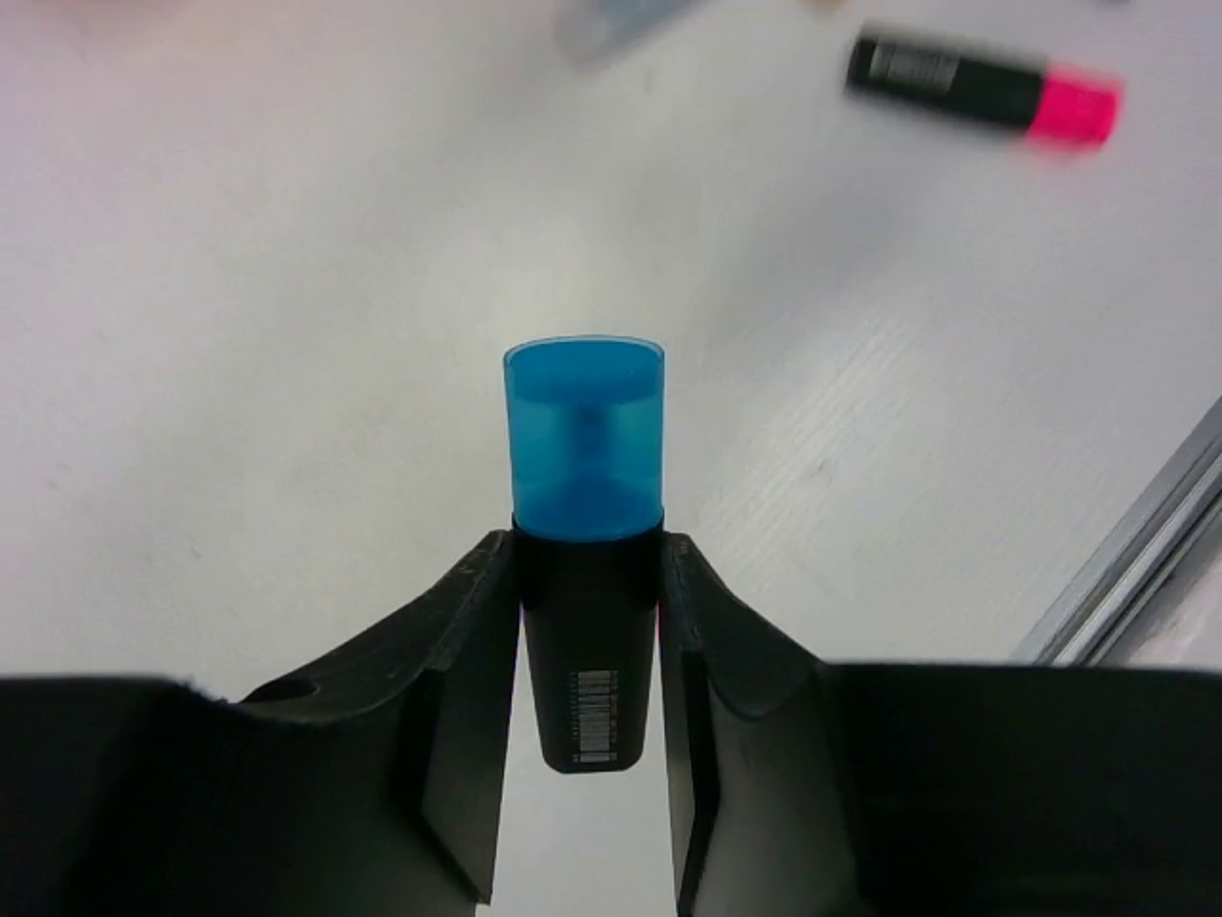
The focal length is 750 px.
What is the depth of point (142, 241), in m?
0.279
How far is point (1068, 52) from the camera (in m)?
0.301
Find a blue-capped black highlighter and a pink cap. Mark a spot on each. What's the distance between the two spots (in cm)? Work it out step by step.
Blue-capped black highlighter: pixel (583, 396), depth ≈ 11.2 cm
Pink cap: pixel (1079, 106), depth ≈ 28.7 cm
Offset across the image ≈ 22.6 cm
Depth offset = 28.7 - 11.2 = 17.5 cm
Total distance = √(offset across the image² + depth offset²) = √(22.6² + 17.5²) = 28.6 cm
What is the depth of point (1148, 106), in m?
0.304
